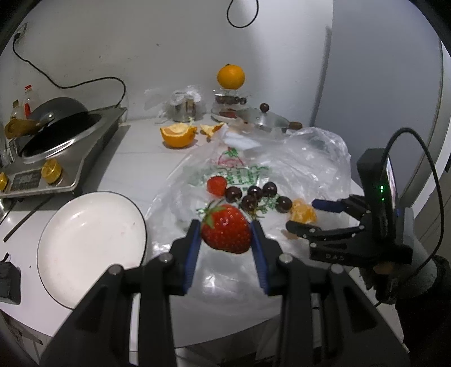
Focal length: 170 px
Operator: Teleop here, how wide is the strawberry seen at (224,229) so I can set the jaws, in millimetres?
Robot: about 32 mm
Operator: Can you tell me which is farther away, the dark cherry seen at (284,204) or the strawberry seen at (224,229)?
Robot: the dark cherry
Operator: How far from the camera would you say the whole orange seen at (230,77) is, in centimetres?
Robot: about 48.7 cm
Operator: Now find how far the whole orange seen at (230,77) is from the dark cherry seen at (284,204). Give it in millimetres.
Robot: about 442 mm
